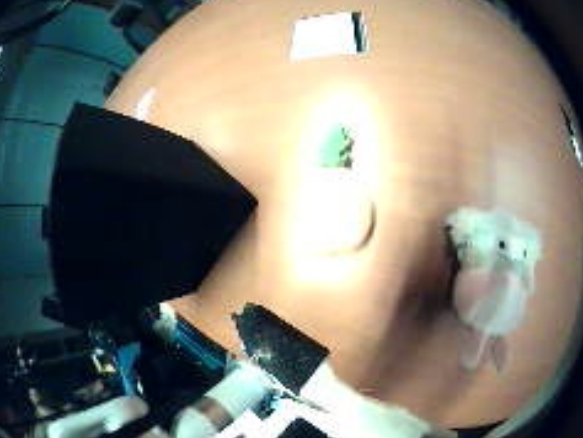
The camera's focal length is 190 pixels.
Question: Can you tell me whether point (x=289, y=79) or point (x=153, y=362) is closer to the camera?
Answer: point (x=289, y=79)

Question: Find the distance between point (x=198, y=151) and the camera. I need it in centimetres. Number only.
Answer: 34.2

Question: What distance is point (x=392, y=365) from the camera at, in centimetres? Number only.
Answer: 21.9

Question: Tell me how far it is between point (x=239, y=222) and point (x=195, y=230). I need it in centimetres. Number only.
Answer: 9.4

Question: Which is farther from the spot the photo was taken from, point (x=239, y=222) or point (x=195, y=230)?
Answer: point (x=239, y=222)

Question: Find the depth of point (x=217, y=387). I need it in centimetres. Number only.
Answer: 26.4

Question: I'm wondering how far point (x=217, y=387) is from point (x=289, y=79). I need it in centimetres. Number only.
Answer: 62.9

